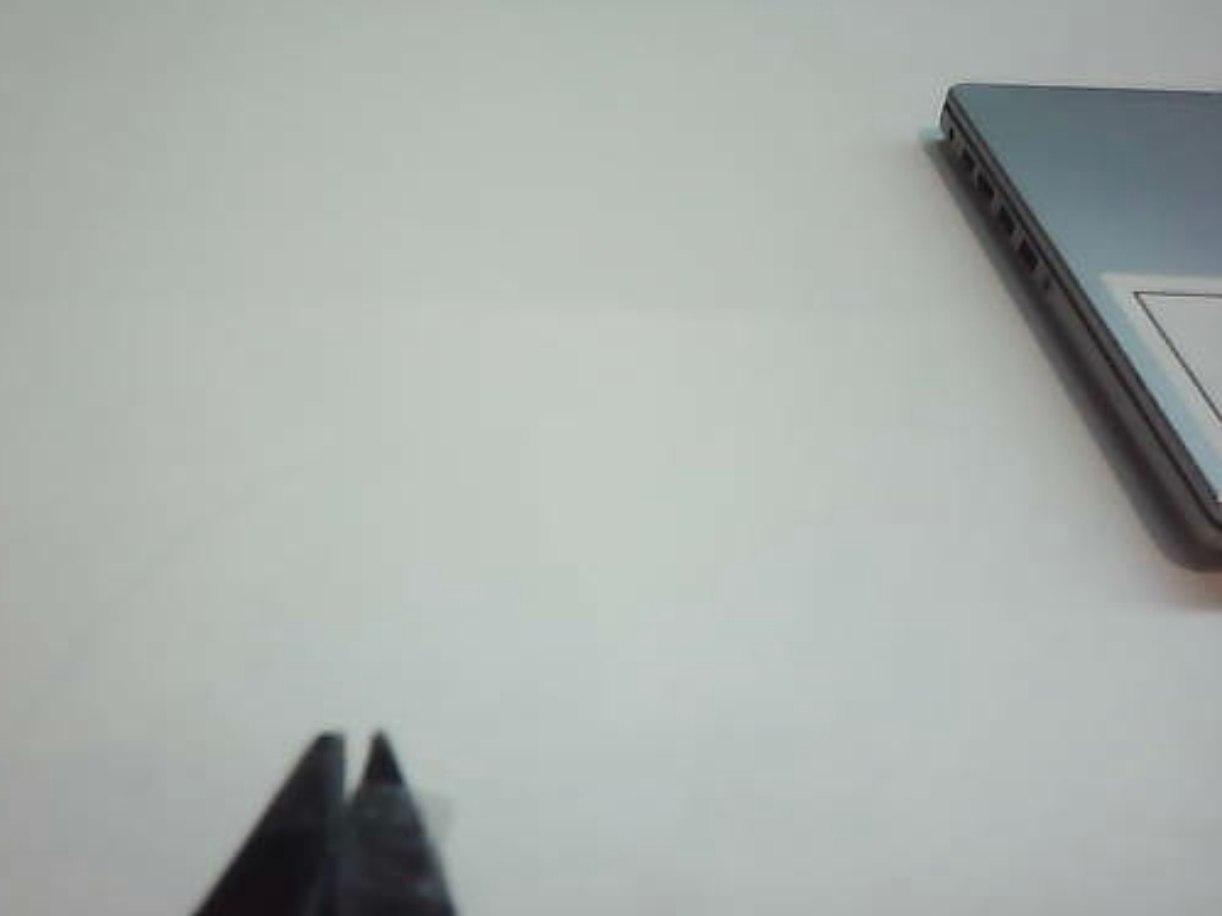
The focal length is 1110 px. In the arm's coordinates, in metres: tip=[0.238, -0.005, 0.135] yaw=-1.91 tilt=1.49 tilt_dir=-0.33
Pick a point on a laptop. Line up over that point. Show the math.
Laptop: at (1127, 233)
Spot straight below the gripper: below the image
Gap right in the image ≈ 0.216 m
Gap up in the image ≈ 0.256 m
Image right, in the arm's axes = (cos(yaw), sin(yaw)) = (cos(-1.91), sin(-1.91)) = (-0.333, -0.943)
Image up, in the arm's axes = (-sin(yaw), cos(yaw)) = (0.943, -0.333)
Move = gap right × image right + gap up × image up = 0.216 × (-0.333, -0.943) + 0.256 × (0.943, -0.333) = (0.169, -0.289) m
New position = tip + move = (0.238, -0.005) + (0.169, -0.289) = (0.407, -0.294) m
Length of the move = √(0.169² + (-0.289)²) = 0.335 m
Lined up before moving (within 0.02 m)? 0.335 ≥ 0.02, so no
